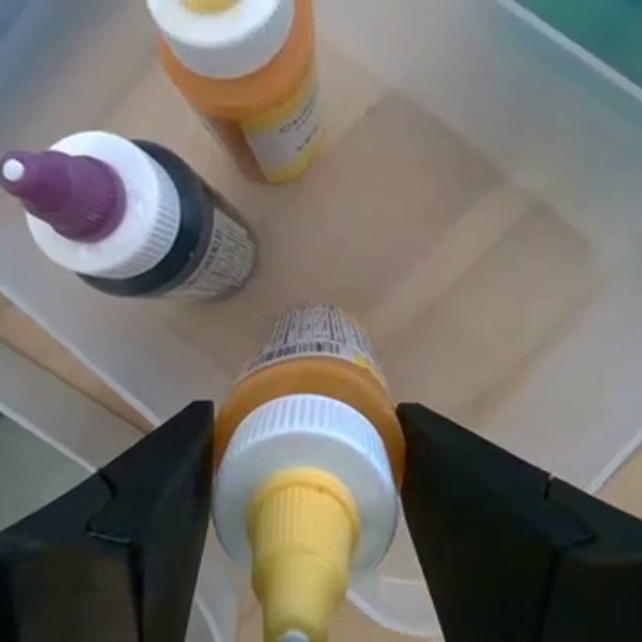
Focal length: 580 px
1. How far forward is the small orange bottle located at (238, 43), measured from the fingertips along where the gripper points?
2.0 cm ahead.
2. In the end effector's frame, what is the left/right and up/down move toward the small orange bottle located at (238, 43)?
Shift 1.2 cm to the left and 6.8 cm up.
